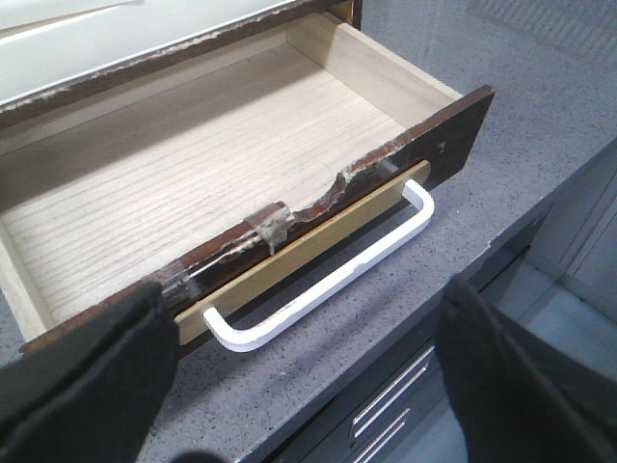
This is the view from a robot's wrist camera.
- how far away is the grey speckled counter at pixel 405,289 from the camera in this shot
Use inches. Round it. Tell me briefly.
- Around 17 in.
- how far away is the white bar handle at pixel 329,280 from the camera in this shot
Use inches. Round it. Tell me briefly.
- Around 10 in.
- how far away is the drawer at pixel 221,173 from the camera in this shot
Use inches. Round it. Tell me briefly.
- Around 14 in.
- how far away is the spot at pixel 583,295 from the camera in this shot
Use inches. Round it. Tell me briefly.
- Around 50 in.
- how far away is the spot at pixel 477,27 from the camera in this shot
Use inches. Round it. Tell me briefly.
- Around 29 in.
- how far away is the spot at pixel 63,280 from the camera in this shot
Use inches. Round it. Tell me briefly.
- Around 12 in.
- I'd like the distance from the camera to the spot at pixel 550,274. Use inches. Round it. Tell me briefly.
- Approximately 51 in.
